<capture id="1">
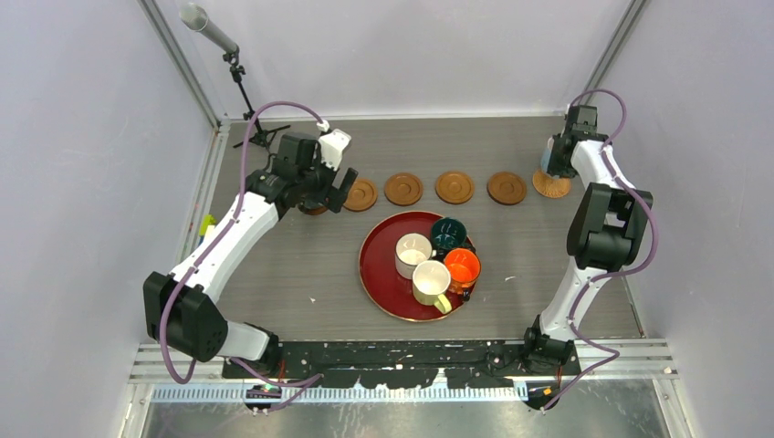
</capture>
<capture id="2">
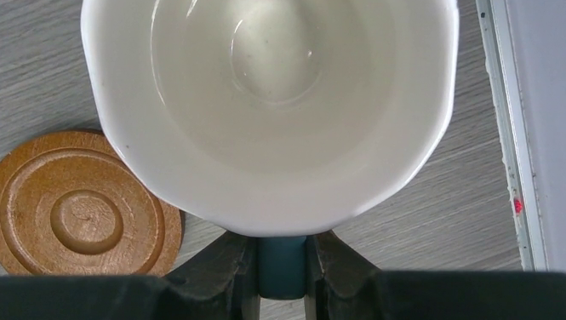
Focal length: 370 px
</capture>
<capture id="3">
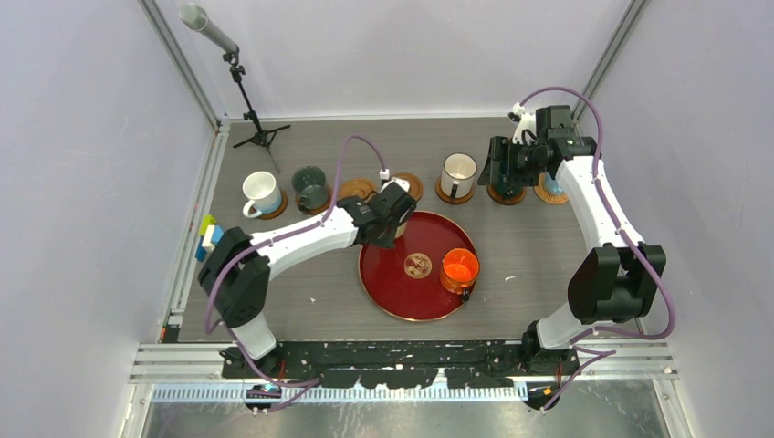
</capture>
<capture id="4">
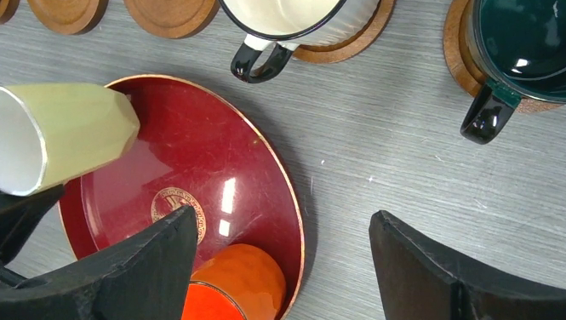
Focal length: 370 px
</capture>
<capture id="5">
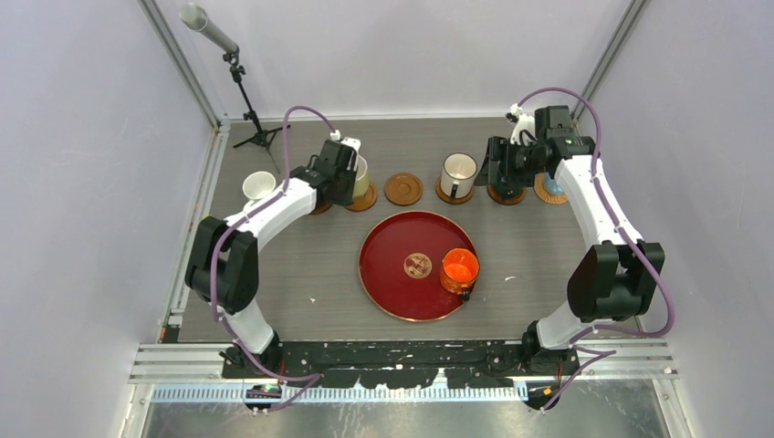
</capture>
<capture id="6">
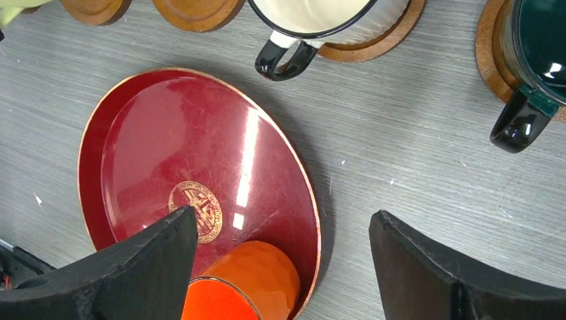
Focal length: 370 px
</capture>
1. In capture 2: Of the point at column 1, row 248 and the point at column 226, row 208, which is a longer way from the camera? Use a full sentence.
Looking at the point at column 1, row 248 and the point at column 226, row 208, the one further back is the point at column 1, row 248.
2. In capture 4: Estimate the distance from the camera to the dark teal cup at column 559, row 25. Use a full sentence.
The dark teal cup at column 559, row 25 sits 9.3 in from the camera.
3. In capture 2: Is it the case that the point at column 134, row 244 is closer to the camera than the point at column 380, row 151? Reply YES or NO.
NO
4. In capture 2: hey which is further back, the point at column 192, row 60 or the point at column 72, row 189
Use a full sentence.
In terms of distance to the camera, between the point at column 192, row 60 and the point at column 72, row 189 the larger belongs to the point at column 72, row 189.
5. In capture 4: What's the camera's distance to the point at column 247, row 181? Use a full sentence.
Looking through the camera, the point at column 247, row 181 is about 14.0 in away.
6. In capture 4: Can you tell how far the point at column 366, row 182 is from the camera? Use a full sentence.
The camera sees the point at column 366, row 182 at a depth of 12.4 in.
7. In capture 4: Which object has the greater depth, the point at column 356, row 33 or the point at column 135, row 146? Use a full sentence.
Of the point at column 356, row 33 and the point at column 135, row 146, the one farther from the camera is the point at column 135, row 146.
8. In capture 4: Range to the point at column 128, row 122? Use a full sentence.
The point at column 128, row 122 appears at a camera distance of 13.3 in.
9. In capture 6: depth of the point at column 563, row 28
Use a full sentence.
The camera sees the point at column 563, row 28 at a depth of 9.0 in.
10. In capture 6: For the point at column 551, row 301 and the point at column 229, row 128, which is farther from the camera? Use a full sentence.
Of the pair the point at column 551, row 301 and the point at column 229, row 128, the one farther out is the point at column 229, row 128.
